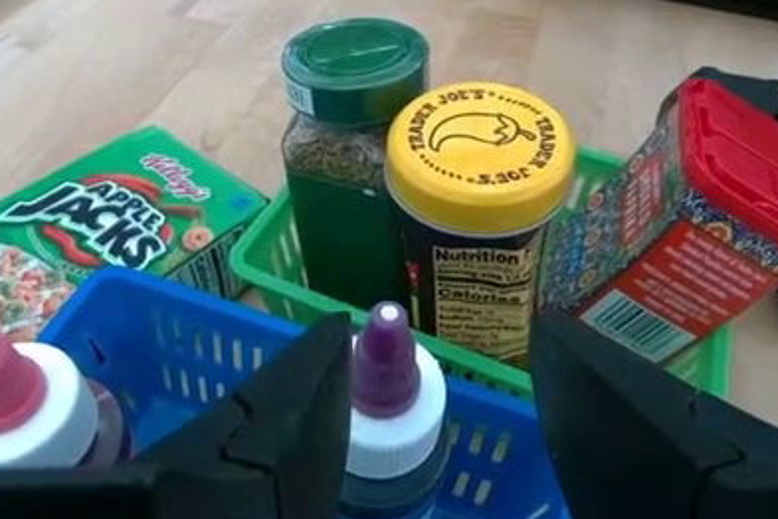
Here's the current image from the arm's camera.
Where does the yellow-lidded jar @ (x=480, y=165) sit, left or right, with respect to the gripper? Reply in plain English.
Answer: Easy: right.
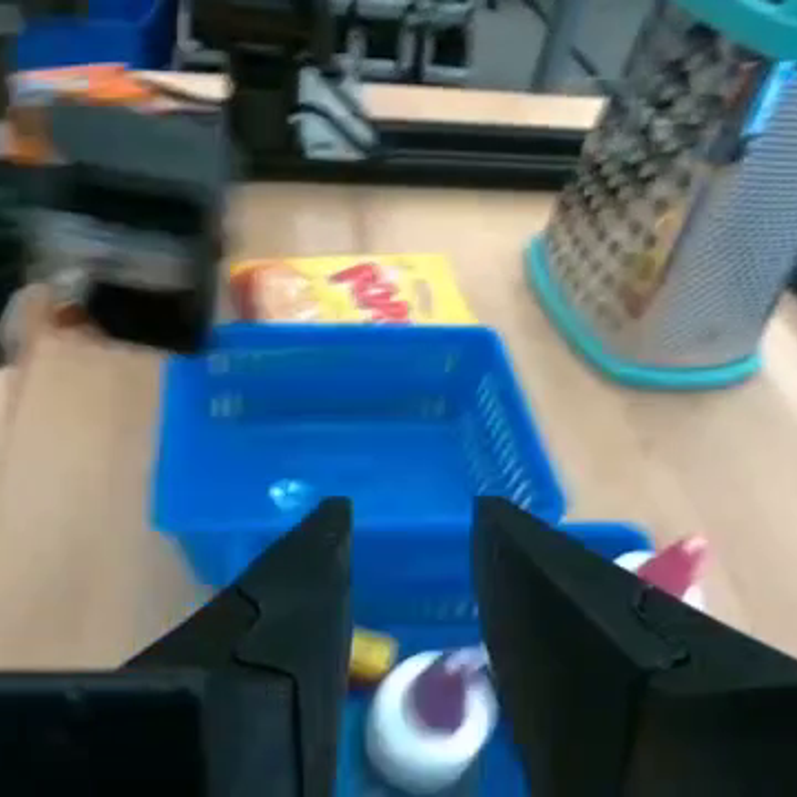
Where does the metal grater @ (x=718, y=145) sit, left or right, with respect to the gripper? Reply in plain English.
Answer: Easy: right.
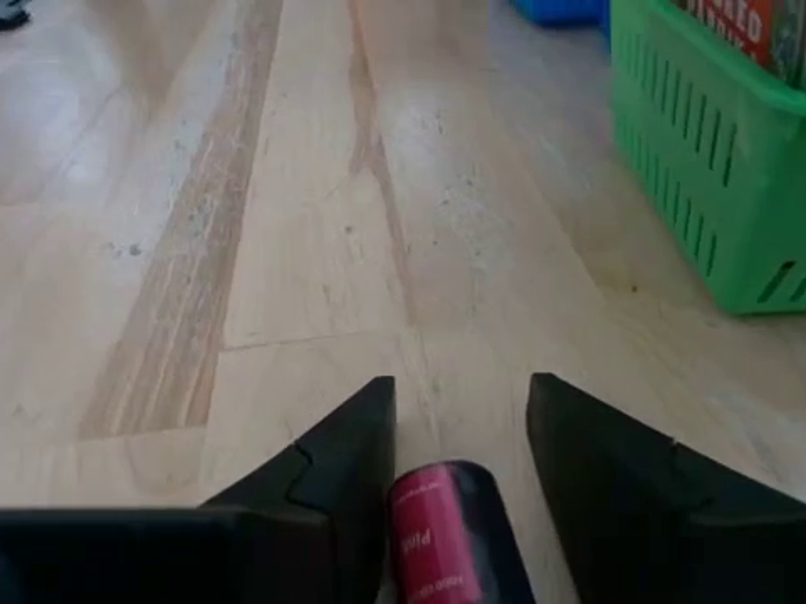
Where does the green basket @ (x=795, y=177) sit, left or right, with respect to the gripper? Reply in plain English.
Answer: Easy: right.
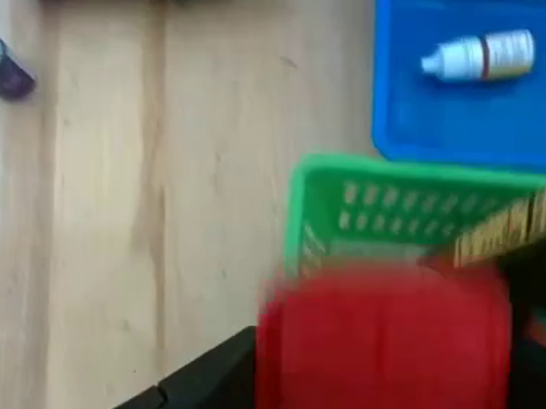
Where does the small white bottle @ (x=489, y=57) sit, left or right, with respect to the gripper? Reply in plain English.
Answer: Easy: right.
